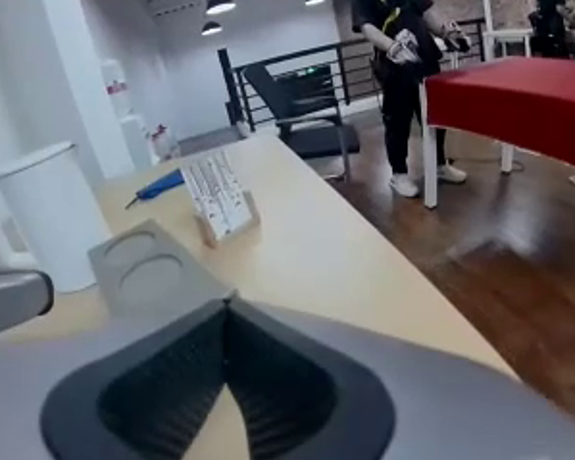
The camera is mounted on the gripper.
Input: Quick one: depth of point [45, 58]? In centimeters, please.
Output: about 82.3 centimeters
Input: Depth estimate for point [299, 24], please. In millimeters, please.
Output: about 4842 millimeters
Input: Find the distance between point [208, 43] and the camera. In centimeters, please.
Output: about 462.1 centimeters
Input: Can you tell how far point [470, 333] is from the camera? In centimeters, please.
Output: about 27.0 centimeters
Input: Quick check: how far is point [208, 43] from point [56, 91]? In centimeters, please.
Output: about 476.5 centimeters
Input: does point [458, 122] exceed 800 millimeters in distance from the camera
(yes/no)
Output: yes
